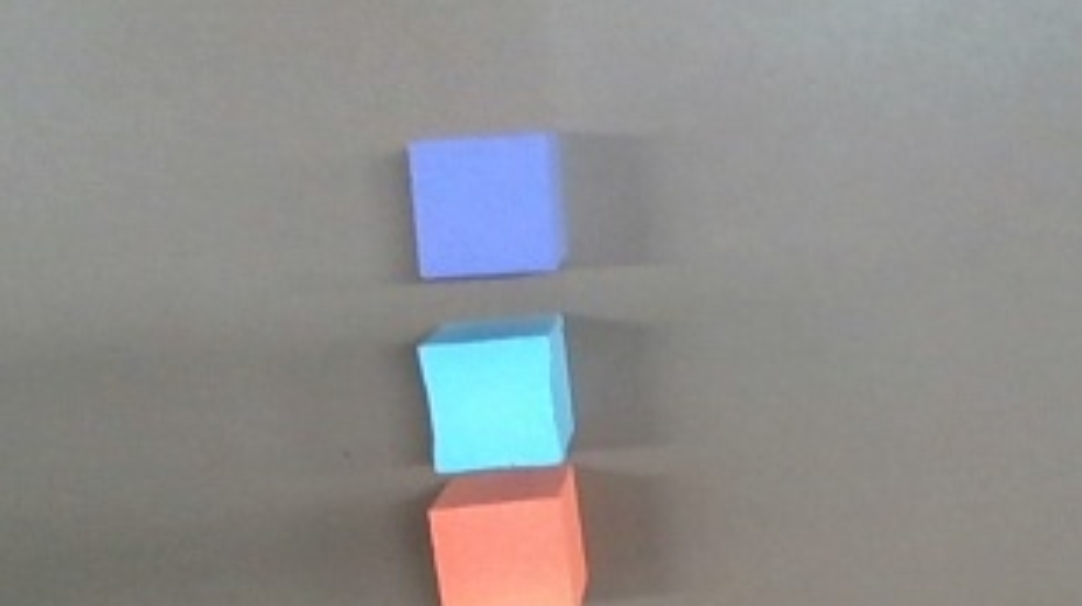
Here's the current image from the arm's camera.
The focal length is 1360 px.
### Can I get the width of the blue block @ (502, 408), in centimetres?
The blue block @ (502, 408): about 6 cm.

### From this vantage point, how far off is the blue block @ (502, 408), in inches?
I'd say 24 in.

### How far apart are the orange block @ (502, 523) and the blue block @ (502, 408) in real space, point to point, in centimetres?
Around 5 cm.

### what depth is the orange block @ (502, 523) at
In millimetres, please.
Its depth is about 628 mm.

